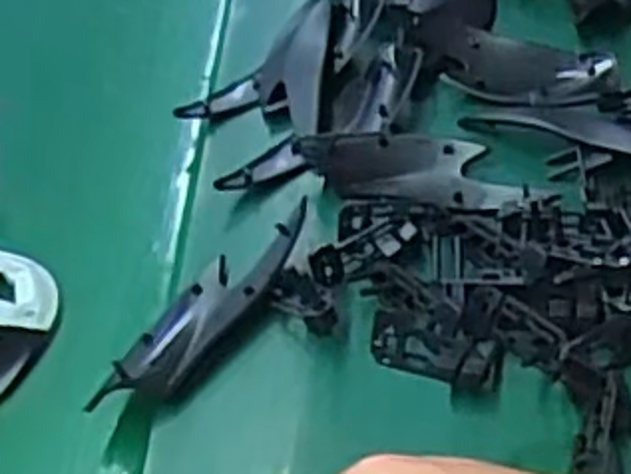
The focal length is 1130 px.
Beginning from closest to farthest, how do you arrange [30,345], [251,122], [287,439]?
[287,439], [30,345], [251,122]

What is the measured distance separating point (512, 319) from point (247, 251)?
11.6cm

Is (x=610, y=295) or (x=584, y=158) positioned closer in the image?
(x=610, y=295)

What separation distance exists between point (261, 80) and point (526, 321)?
0.572 ft

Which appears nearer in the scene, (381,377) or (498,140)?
(381,377)

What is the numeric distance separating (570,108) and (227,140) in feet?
0.48

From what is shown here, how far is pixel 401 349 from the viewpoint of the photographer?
385 millimetres

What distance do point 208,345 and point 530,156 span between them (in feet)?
0.48

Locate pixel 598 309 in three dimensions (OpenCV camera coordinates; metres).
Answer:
(0.097, 0.025, 0.382)

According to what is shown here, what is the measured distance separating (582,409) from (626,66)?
0.543 ft

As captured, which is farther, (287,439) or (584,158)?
(584,158)

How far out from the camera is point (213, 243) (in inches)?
17.62

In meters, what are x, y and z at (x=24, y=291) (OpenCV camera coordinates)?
(-0.106, 0.020, 0.426)

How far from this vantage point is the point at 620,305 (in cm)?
38.3

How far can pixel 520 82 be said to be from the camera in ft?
1.53

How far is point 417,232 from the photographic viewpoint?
1.340 feet

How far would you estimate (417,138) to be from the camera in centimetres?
44.9

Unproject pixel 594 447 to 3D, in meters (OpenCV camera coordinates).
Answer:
(0.087, 0.065, 0.347)

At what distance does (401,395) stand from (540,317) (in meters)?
0.05

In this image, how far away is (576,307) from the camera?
38.0 cm

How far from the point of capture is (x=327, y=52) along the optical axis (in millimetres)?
475

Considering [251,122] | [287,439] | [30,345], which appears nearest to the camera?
[287,439]

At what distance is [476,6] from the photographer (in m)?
0.50
